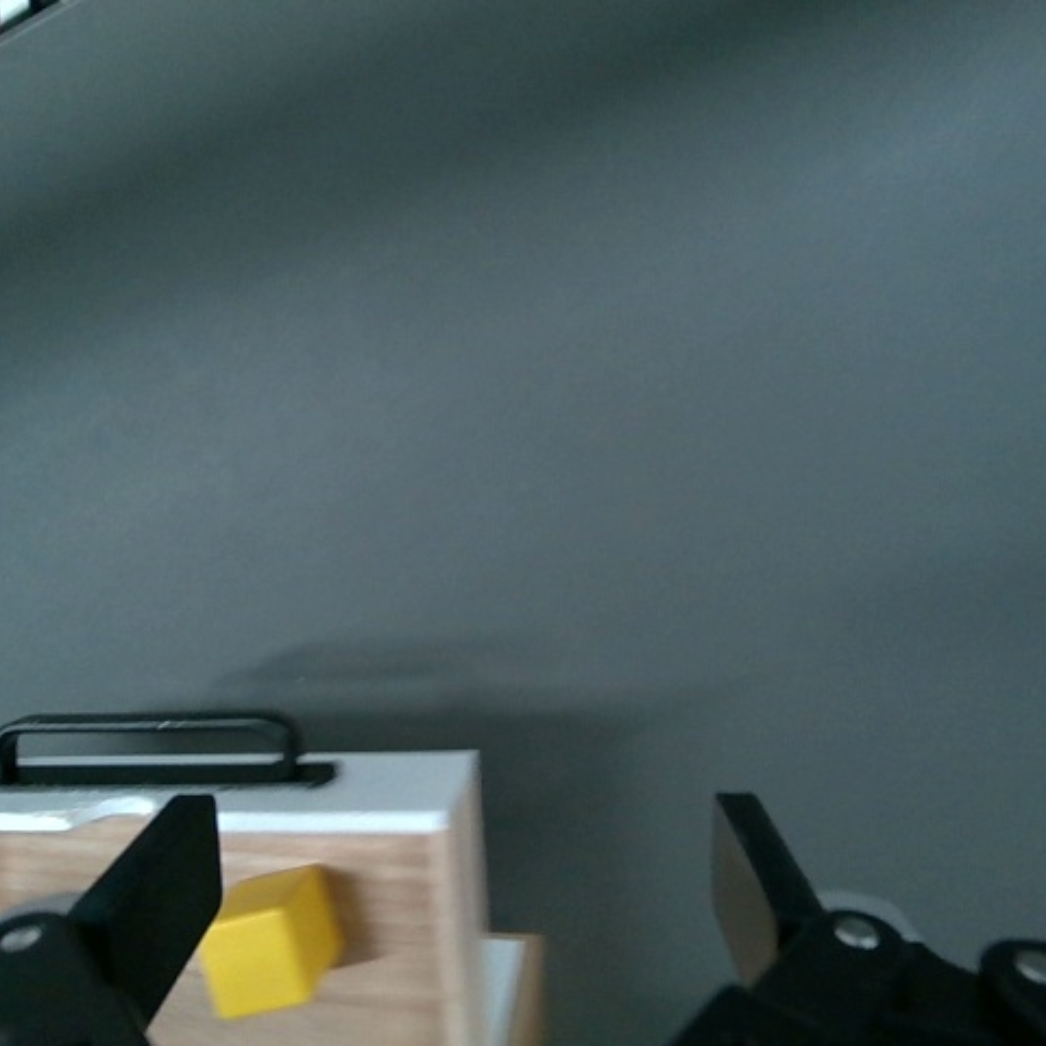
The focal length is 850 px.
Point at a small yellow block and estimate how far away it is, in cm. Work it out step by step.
Pixel: (269, 946)
Endpoints: (200, 960), (335, 926)
Span in pixels = sqrt((335 - 200)^2 + (960 - 926)^2) = 139 px
Real span: about 6.7 cm
Depth = focal length * real span / span in pixels = 850 * 6.7 / 139 = 41.0 cm
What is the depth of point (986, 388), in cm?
48.1
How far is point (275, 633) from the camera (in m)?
0.547
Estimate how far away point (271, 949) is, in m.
0.402
